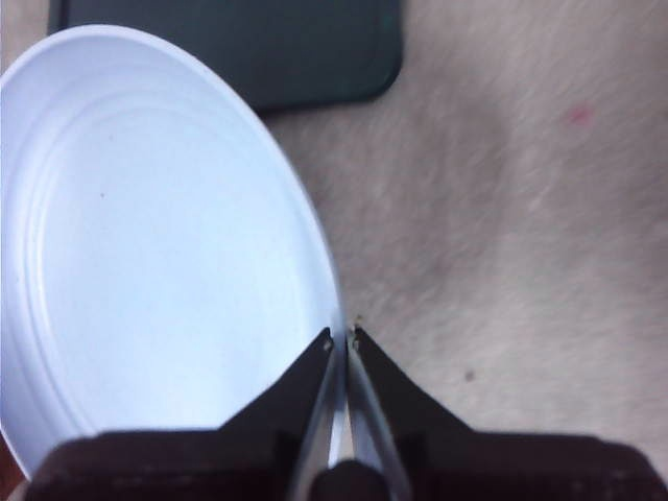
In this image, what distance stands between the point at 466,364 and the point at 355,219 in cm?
9.6

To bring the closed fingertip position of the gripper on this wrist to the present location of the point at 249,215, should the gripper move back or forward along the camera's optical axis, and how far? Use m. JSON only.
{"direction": "forward", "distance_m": 0.046}

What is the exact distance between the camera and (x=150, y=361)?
204mm

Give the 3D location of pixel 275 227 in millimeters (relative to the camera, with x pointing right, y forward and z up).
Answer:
(-24, 164, 8)

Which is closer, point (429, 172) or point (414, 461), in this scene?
point (414, 461)

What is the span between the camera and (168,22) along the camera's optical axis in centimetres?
31.7

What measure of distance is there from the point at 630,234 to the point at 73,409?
26.6 centimetres

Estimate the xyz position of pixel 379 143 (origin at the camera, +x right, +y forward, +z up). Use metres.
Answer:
(0.020, 0.259, 0.058)

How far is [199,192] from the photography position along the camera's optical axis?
178mm

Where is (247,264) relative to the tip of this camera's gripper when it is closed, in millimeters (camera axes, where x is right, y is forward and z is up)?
(-36, 53, 24)

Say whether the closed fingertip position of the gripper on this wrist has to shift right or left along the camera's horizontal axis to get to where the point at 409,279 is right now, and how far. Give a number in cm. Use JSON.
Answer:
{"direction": "right", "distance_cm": 3.4}

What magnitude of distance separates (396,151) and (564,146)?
3.22 inches

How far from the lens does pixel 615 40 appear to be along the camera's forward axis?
0.217 m

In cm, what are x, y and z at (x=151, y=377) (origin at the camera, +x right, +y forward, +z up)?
(-8.3, 20.5, -5.6)

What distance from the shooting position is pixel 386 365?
104mm

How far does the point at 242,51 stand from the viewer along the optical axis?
29.1cm

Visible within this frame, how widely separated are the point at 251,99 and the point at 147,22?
0.109 m

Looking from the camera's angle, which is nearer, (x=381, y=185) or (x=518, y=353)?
(x=518, y=353)

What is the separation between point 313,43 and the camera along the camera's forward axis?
27.3 centimetres

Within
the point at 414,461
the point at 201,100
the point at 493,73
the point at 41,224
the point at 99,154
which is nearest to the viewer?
the point at 414,461

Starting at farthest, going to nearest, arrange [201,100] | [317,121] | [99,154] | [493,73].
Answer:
[317,121], [493,73], [99,154], [201,100]

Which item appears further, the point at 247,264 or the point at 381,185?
the point at 381,185

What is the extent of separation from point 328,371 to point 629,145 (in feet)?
0.609

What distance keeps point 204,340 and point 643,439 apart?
0.624 feet

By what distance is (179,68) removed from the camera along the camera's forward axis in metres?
0.156

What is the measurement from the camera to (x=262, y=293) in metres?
0.175

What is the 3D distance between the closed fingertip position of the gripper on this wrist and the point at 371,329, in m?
0.132
